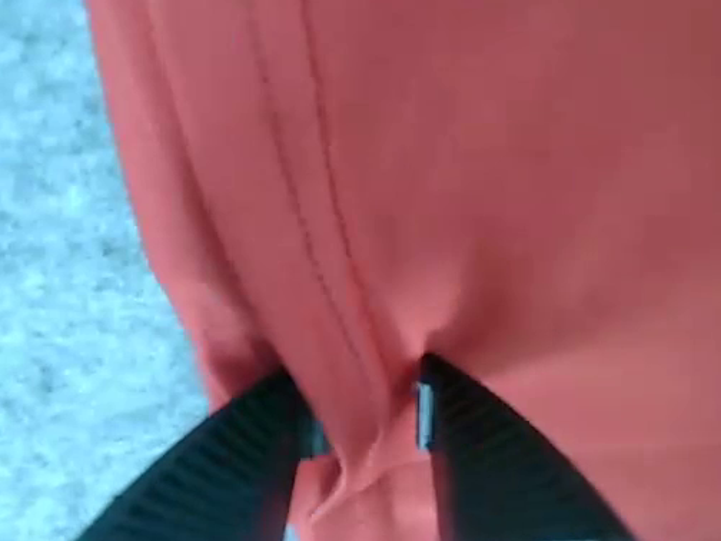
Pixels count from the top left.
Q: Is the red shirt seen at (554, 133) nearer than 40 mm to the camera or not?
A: no
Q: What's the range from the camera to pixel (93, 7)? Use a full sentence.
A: In this image, the depth of pixel (93, 7) is roughly 8.6 cm.
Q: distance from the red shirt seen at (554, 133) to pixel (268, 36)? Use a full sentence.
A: Between the red shirt seen at (554, 133) and pixel (268, 36), the distance is 4.3 cm.
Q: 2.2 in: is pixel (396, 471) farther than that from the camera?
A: yes
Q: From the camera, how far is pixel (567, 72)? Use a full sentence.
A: Pixel (567, 72) sits 8.9 cm from the camera.
